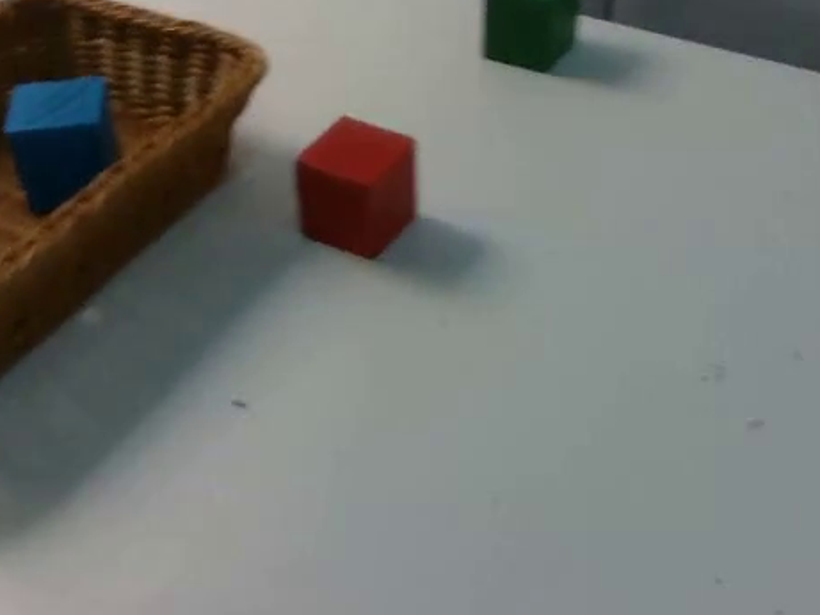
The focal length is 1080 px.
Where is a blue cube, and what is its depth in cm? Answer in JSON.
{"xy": [59, 137], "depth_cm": 58.6}
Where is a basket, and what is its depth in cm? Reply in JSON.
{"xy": [157, 160], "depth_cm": 56.5}
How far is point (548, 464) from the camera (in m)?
0.503
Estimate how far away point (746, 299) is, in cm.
57.8
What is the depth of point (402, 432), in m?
0.518
